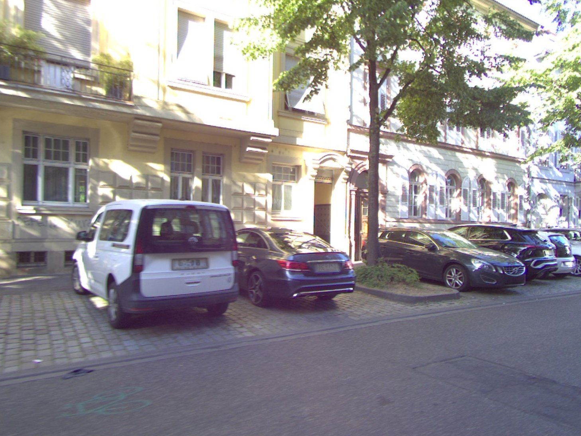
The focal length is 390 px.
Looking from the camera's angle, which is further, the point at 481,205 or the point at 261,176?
the point at 481,205

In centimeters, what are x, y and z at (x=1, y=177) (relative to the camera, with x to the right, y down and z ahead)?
(-729, -99, 930)

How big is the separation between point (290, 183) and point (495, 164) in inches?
531

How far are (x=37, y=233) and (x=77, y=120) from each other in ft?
10.3

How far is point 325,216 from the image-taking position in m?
16.4

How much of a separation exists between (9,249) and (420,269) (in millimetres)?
10609

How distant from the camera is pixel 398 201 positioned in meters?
17.8

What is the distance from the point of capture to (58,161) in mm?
10310

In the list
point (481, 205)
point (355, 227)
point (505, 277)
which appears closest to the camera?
point (505, 277)

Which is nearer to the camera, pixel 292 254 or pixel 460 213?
pixel 292 254

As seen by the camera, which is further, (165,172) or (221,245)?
(165,172)

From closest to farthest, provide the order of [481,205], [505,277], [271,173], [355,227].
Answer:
1. [505,277]
2. [271,173]
3. [355,227]
4. [481,205]

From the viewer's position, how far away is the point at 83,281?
6.78 meters

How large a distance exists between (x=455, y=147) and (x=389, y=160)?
472 cm

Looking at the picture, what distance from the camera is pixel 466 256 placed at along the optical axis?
31.9 feet

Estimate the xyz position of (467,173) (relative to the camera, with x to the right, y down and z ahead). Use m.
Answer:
(8.95, -2.16, 20.81)

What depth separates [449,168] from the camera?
20.0 meters

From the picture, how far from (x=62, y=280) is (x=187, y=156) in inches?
218

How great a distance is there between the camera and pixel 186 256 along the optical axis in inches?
212

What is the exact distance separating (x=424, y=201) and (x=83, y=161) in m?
14.6

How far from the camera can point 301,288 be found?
6.56 meters

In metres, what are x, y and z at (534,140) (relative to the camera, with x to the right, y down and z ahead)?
(14.45, -4.40, 24.69)

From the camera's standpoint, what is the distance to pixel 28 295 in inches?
283
